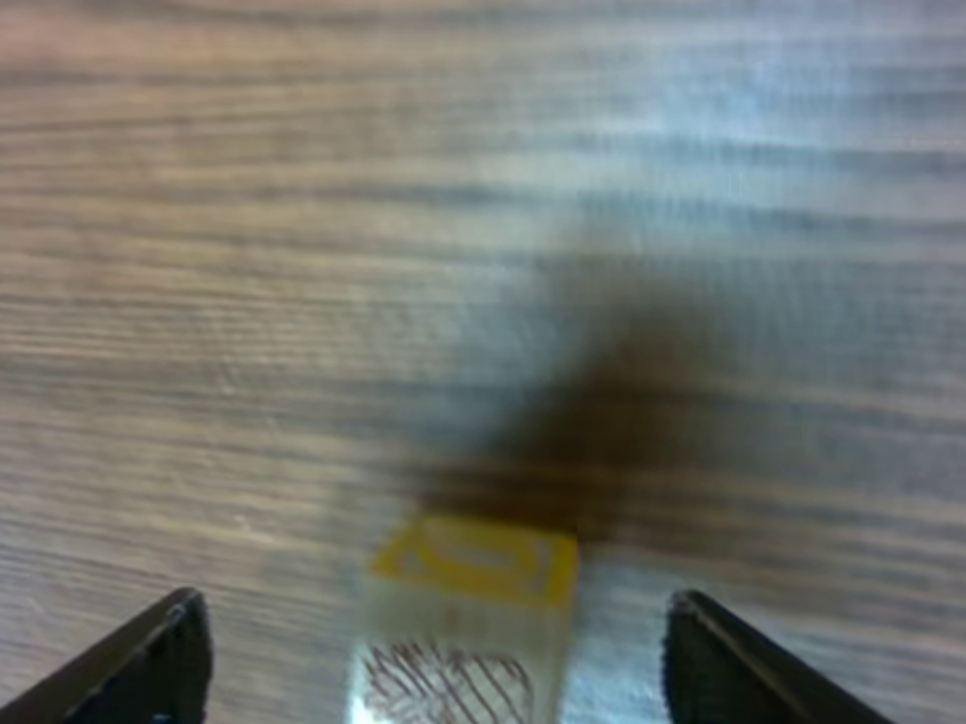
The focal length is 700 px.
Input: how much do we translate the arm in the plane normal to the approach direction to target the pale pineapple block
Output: 0.005 m to the right; 0.001 m up
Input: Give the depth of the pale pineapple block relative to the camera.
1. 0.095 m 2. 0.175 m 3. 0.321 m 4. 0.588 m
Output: 1. 0.095 m
